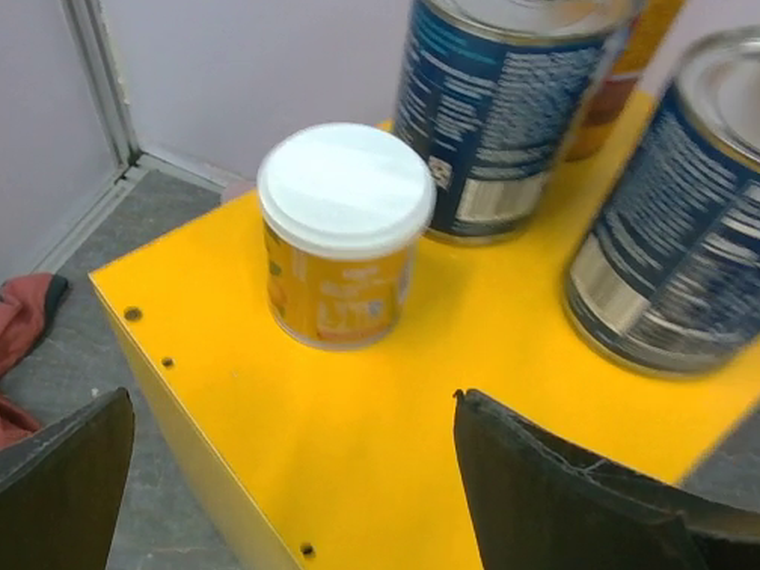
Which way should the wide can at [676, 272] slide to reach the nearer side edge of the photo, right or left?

right

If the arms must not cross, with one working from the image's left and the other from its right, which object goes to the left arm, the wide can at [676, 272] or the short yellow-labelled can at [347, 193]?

the short yellow-labelled can

